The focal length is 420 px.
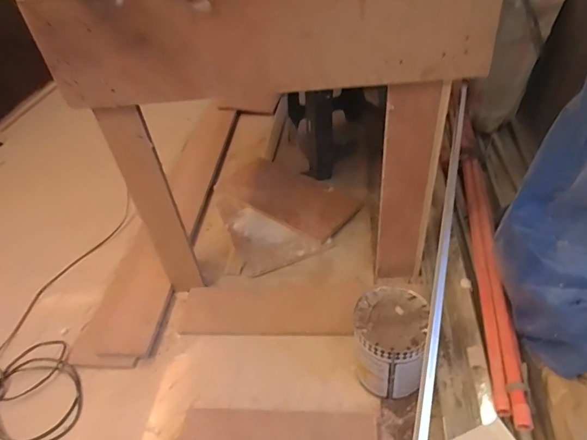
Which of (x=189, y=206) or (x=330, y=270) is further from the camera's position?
(x=189, y=206)

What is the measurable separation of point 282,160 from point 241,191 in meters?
0.255

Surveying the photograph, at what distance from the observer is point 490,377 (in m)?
0.815

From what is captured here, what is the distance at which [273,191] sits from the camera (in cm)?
141.0

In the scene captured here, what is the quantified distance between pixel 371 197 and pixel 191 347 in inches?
32.46

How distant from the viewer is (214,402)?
98.2cm

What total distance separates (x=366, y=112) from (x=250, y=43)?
1.074 meters

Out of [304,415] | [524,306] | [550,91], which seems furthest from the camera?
[550,91]

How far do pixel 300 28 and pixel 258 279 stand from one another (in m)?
0.718

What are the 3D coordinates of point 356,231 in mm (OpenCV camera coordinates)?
(205, 36, 1376)

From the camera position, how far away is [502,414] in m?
0.780

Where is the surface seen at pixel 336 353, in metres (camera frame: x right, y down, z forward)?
(0.105, 0.323, 1.026)

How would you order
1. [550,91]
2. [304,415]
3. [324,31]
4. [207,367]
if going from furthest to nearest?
[550,91] → [207,367] → [304,415] → [324,31]

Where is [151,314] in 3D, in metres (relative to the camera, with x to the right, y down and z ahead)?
(-0.387, 0.257, 1.150)

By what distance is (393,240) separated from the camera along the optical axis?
3.700 ft

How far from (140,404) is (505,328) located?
2.876ft

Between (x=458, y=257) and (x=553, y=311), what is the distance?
1.057 feet

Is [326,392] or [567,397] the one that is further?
[326,392]

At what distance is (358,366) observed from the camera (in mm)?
1000

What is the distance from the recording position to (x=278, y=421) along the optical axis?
96.2 centimetres

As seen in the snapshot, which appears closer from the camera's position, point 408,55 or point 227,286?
point 408,55

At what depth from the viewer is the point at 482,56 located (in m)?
0.760

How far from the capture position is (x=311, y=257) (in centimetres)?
131.3
